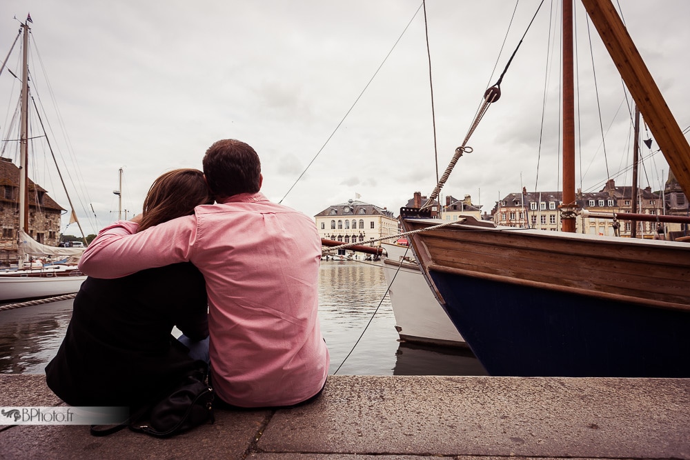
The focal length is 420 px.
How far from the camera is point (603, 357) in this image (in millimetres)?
4309

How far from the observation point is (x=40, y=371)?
7.78 meters

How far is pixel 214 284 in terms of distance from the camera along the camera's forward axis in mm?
1655

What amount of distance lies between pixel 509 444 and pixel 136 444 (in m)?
1.39

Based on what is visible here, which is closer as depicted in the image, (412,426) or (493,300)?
(412,426)

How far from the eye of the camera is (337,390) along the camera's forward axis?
2.16 metres

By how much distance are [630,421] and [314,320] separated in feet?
4.61

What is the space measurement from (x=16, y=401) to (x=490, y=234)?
165 inches

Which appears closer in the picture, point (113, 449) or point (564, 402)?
point (113, 449)

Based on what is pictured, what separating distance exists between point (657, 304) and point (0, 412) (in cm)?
501

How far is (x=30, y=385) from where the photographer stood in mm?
2264

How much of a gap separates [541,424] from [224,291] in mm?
1413

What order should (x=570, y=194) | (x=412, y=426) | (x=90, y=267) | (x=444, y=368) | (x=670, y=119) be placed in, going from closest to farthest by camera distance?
(x=90, y=267) → (x=412, y=426) → (x=670, y=119) → (x=570, y=194) → (x=444, y=368)

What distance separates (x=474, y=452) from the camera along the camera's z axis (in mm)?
1531

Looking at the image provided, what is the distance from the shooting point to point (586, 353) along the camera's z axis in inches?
172

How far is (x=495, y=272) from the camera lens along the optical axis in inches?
184

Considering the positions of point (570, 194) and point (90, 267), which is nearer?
point (90, 267)

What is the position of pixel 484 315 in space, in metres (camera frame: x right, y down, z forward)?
(1.62, 0.99, 4.88)

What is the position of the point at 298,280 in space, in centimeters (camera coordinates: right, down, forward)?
(-19, 21, 175)

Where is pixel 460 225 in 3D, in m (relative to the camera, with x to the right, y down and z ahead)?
(1.30, -0.05, 4.75)

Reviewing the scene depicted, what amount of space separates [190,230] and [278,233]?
33cm

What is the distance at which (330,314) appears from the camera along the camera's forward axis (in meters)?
14.8

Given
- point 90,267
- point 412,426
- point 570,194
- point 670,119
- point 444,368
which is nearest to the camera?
point 90,267
